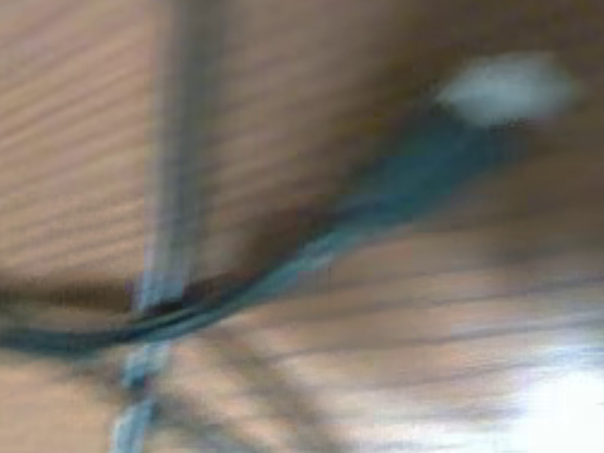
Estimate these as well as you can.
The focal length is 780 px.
The photo places the plug located at (506, 92) at a depth of 91 mm.
Taking its longest dimension, the plug located at (506, 92) measures about 31 mm.
To grasp the plug located at (506, 92), the gripper must open about 11 mm.
